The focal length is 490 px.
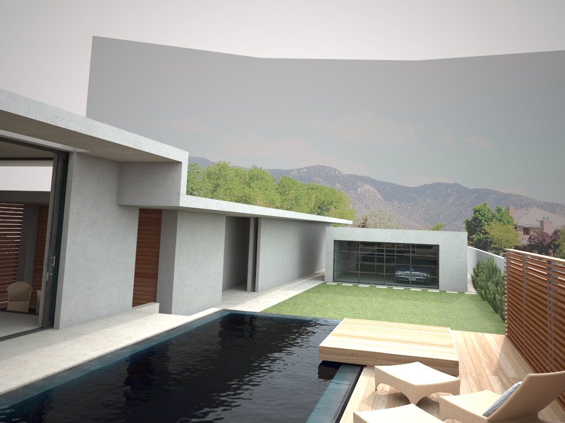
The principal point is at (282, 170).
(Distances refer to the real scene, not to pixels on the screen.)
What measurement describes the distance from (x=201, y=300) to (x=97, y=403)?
30.2 ft

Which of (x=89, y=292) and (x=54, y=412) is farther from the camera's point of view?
(x=89, y=292)

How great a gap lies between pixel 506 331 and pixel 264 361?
5295mm

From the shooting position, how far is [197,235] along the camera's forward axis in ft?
46.6

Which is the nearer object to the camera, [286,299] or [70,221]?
[70,221]

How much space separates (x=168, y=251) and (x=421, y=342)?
7397mm

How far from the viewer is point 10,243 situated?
560 inches

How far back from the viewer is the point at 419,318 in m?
15.0

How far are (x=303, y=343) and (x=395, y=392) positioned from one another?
267 centimetres

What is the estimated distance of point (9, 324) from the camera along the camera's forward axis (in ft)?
29.5

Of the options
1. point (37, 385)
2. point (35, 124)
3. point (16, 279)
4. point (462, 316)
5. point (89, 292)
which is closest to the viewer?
point (37, 385)

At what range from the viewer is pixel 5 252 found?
14044 mm

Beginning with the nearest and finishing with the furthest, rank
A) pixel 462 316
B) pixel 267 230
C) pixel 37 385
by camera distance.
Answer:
1. pixel 37 385
2. pixel 462 316
3. pixel 267 230

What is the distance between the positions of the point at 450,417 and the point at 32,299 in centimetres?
1316

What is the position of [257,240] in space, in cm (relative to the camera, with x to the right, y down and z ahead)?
(-99, 282, 1970)

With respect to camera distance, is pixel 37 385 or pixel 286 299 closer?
pixel 37 385

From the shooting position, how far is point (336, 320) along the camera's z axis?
1083 centimetres

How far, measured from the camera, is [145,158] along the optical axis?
9868 mm

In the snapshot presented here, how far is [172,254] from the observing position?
13.0 meters

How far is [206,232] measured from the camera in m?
14.8

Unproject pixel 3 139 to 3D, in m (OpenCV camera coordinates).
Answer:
(-4.50, -0.50, 7.87)

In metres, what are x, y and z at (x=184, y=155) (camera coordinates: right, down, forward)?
(-2.06, -0.32, 10.22)

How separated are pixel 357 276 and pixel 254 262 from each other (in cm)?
681
